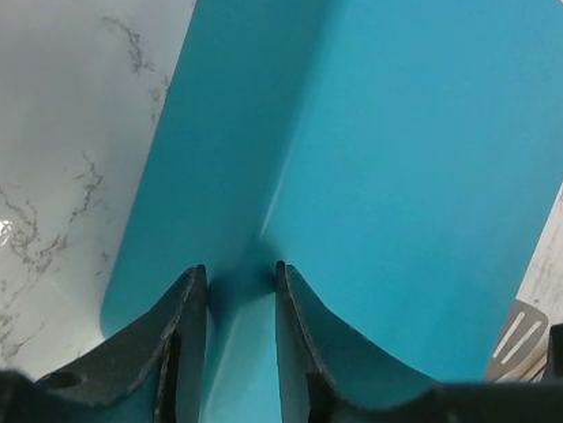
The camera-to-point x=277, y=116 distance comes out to 6 in.
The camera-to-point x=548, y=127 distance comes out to 9 in.
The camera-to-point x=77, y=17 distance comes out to 6 in.
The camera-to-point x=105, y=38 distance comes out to 6 in.
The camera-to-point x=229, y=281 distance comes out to 6 in.
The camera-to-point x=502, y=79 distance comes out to 8 in.
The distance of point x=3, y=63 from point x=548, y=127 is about 8 in.
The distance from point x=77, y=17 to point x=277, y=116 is 3 in.
